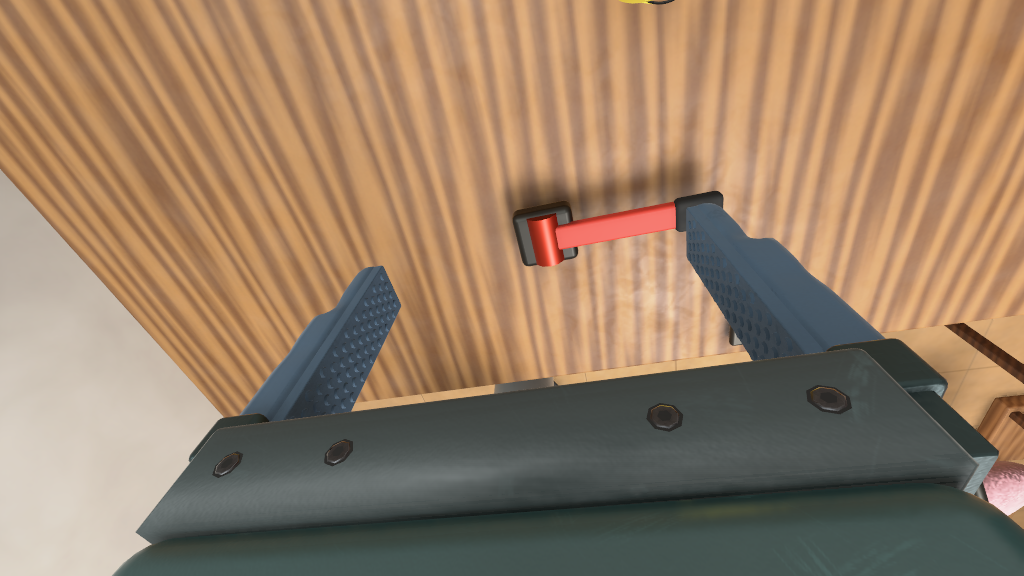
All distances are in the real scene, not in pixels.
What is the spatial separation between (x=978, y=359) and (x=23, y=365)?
3134 mm

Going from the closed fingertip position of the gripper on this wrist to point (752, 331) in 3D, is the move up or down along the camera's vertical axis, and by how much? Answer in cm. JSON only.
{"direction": "down", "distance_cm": 2.1}

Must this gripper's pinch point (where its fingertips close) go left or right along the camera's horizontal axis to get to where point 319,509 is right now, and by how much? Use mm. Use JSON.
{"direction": "left", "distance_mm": 34}

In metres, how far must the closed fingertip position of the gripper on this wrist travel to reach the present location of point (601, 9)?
0.362

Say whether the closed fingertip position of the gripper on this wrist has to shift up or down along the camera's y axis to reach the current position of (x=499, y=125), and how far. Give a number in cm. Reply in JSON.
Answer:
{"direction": "up", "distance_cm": 17.1}

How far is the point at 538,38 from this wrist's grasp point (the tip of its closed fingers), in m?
0.351

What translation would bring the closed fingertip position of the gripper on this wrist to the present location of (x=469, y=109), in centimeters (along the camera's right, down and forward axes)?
(-5.4, -18.6, 29.5)

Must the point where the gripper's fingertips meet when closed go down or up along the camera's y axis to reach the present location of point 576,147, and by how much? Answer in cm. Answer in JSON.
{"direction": "up", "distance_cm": 15.0}

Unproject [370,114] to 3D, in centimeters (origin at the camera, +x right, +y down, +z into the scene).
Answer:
(-15.8, -19.4, 45.5)

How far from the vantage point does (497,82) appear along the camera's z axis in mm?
431

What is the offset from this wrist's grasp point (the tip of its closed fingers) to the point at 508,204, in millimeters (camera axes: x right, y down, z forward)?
(-11, -93, 352)

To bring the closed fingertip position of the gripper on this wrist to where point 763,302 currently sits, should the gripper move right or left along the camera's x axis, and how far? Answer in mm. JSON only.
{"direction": "right", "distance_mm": 49}

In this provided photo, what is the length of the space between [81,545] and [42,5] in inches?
61.73

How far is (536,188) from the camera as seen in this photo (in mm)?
491

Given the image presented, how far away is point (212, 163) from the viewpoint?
1.622 feet

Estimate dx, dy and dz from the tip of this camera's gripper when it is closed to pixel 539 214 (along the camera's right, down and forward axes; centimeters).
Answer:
(2.4, -7.4, 31.2)

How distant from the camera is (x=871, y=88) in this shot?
0.417m

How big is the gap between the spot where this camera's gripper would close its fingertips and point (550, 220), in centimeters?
31.3

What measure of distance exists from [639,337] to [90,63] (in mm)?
739

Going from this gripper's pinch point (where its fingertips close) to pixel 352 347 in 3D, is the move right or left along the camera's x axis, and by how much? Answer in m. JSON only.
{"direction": "left", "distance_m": 0.057}
